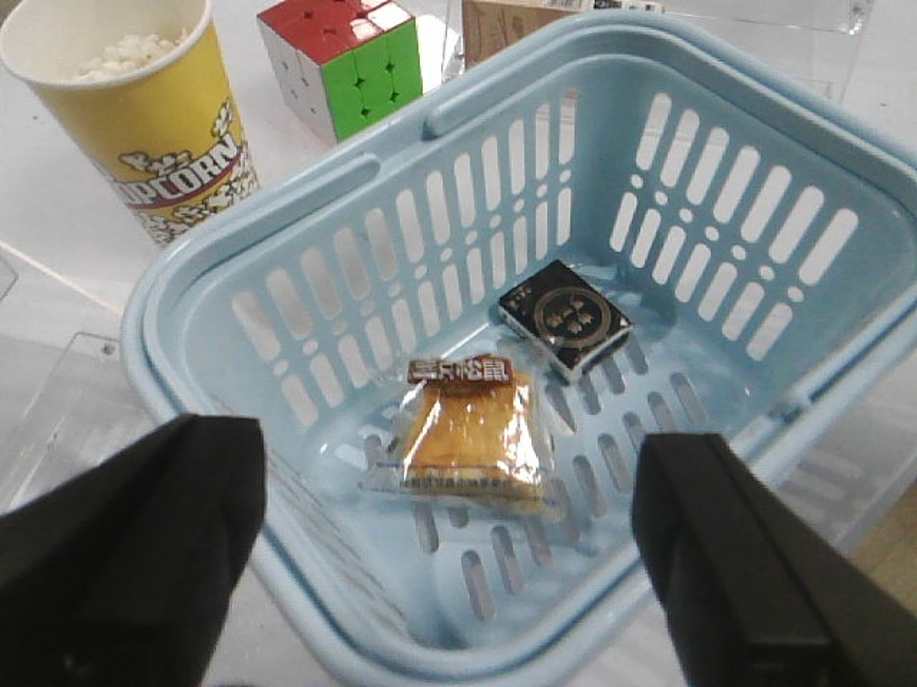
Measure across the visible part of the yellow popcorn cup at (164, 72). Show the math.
True size ≈ 10.5 cm
Edge pixels: (79, 145), (213, 31)
Size in pixels = √((213 − 79)² + (145 − 31)²) = 176 px
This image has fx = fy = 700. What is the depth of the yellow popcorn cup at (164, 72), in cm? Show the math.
Distance from the camera = focal length × true size ÷ size in pixels = 700 × 10.5 ÷ 176 = 41.8 cm
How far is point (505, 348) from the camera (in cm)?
46.8
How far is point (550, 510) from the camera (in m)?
0.406
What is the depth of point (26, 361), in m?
0.488
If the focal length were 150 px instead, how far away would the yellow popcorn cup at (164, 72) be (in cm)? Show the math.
Distance from the camera = focal length × true size ÷ size in pixels = 150 × 10.5 ÷ 176 = 8.9 cm
